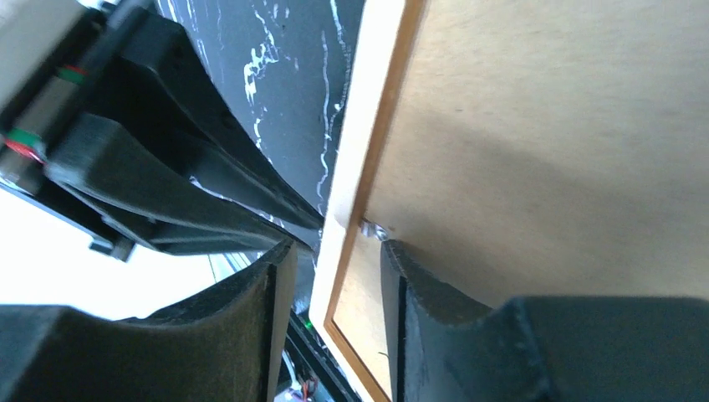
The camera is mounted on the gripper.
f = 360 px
Estimate depth: pixel (x=301, y=184). In cm, please. Roughly is fine. Reply in plain English.
Answer: 23 cm or so.
Which is closest to the camera between pixel (x=368, y=327) and pixel (x=160, y=60)? Reply in plain English.
Answer: pixel (x=160, y=60)
How much distance separates the camera from pixel (x=554, y=277), in cm? Roughly is fine. Reply in plain English.
Answer: It's roughly 10 cm from the lens.
Camera distance of pixel (x=676, y=31), in cm? Roughly is fine. Reply in plain English.
Answer: I'd say 6 cm.
Which is nearer to the camera, would you say: pixel (x=236, y=92) or pixel (x=62, y=115)? Reply in plain English.
Answer: Pretty sure it's pixel (x=62, y=115).
Measure pixel (x=676, y=31) to pixel (x=160, y=60), straight line. In cm, please. Roughly is fine. Reply in plain English.
Answer: They're about 13 cm apart.
